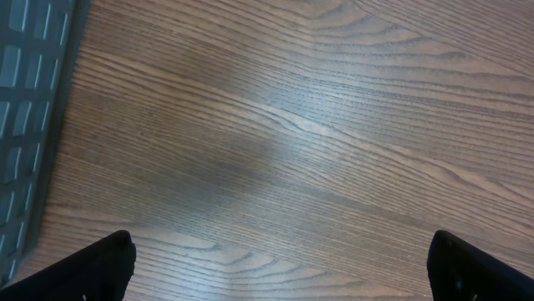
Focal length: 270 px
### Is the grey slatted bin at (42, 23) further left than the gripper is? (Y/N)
Y

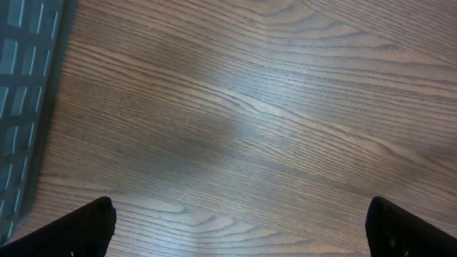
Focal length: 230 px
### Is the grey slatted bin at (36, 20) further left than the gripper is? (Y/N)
Y

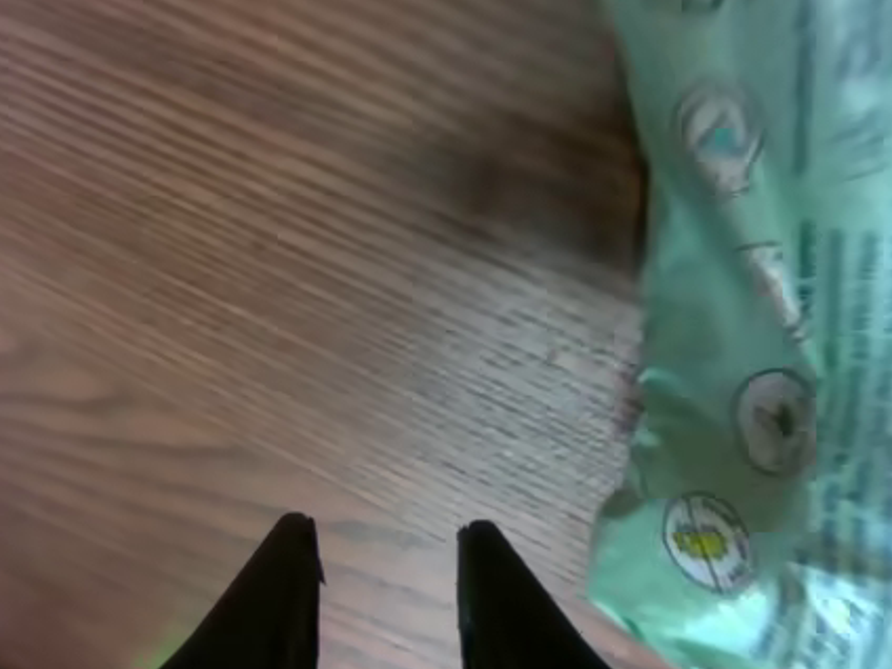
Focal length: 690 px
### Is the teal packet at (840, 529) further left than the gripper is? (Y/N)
N

